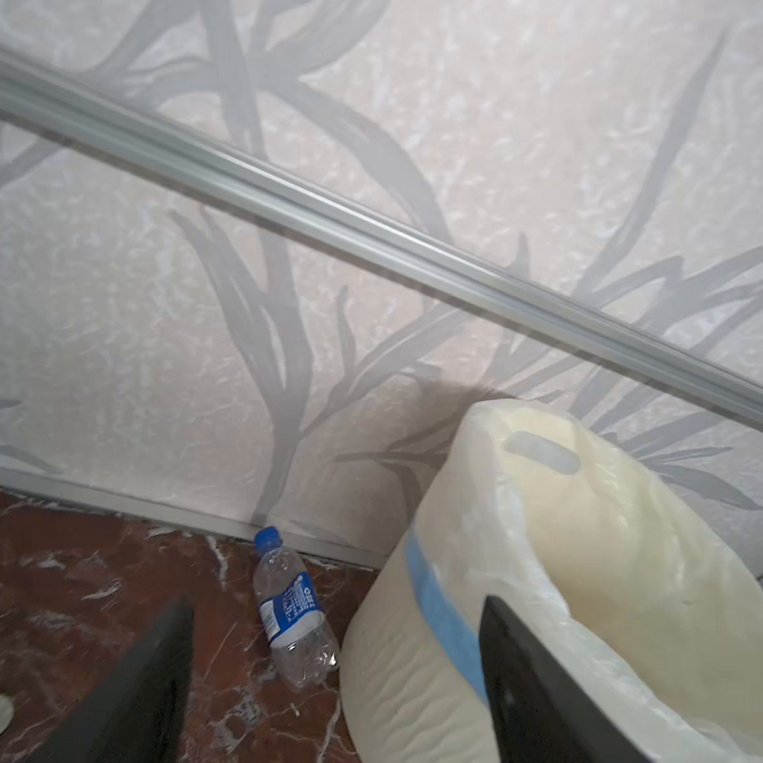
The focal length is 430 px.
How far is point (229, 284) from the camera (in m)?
0.389
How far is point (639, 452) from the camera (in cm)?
53.6
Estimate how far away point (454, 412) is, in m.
0.489
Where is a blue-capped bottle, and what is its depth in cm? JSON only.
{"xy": [301, 637], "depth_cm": 44.7}
